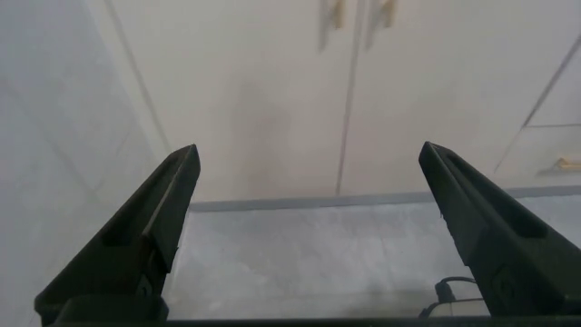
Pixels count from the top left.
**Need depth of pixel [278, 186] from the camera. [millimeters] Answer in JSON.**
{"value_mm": 769}

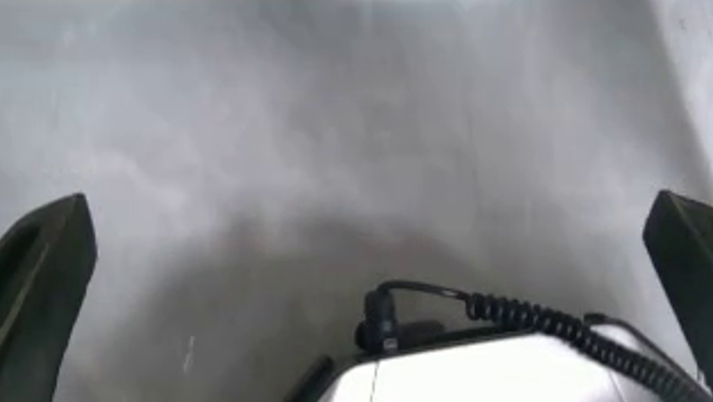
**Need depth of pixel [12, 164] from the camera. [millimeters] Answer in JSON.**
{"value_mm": 715}

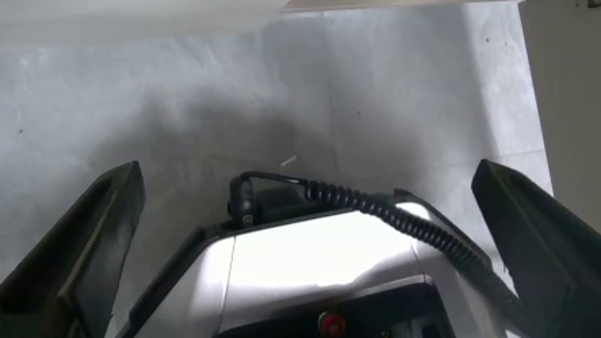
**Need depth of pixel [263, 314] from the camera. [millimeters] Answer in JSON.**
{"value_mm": 447}

